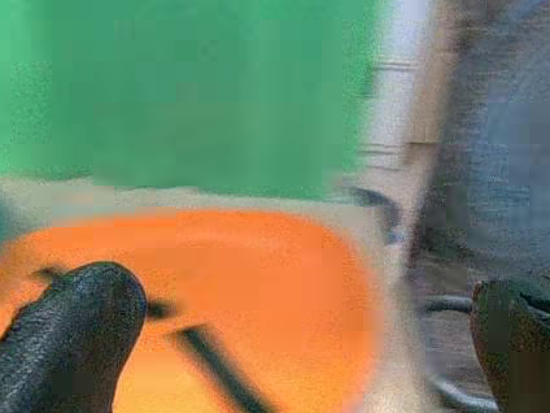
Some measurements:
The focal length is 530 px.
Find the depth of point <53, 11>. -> Approx. 38.4cm.
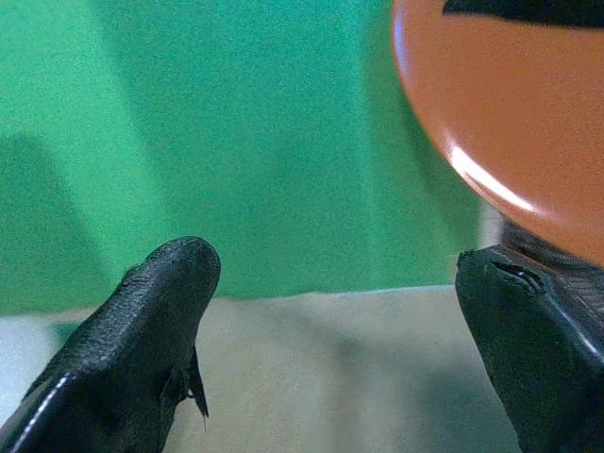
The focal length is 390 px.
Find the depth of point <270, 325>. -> Approx. 33.2cm.
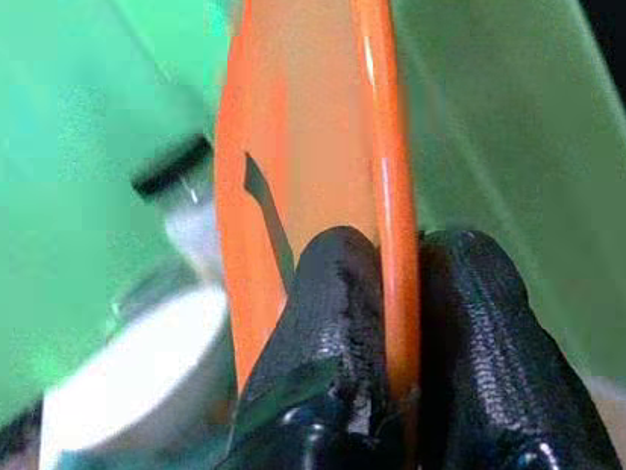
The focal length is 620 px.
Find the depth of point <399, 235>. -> Approx. 7.0cm.
